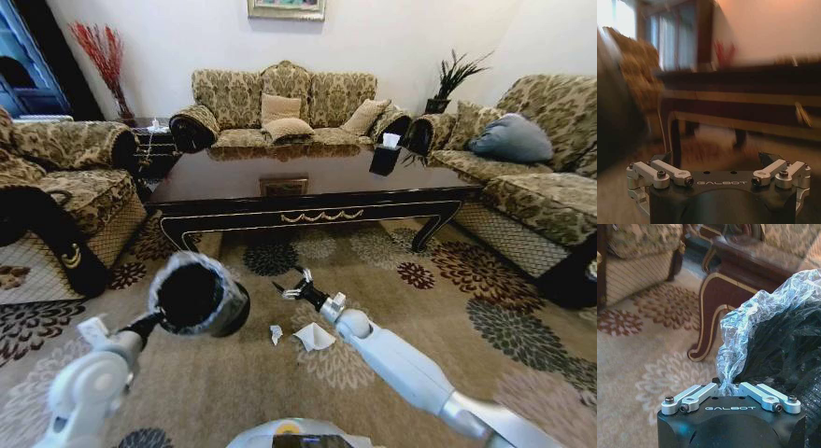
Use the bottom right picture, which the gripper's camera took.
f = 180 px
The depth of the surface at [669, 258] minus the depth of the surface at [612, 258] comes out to 48 cm.
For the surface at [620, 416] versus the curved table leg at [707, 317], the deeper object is the curved table leg at [707, 317].
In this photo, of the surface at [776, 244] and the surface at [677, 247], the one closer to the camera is the surface at [677, 247].
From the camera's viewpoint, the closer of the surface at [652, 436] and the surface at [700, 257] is the surface at [652, 436].
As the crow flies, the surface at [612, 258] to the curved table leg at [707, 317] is 49 cm.
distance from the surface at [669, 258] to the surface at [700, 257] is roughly 124 cm
